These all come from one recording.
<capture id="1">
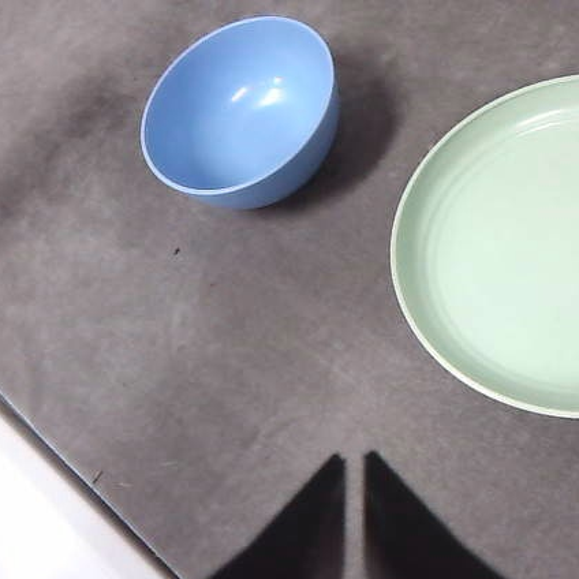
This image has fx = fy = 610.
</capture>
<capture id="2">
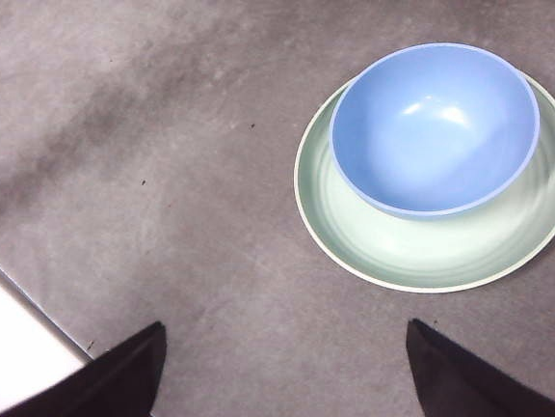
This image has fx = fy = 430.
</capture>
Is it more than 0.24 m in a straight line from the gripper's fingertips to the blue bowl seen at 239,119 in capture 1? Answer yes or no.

yes

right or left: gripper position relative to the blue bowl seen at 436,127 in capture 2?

left

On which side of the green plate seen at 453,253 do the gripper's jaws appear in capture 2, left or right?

left

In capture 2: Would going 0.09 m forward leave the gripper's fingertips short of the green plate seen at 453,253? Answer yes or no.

yes

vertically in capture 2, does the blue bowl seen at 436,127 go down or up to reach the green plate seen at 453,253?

down

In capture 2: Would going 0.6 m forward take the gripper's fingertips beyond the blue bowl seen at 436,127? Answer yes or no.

yes

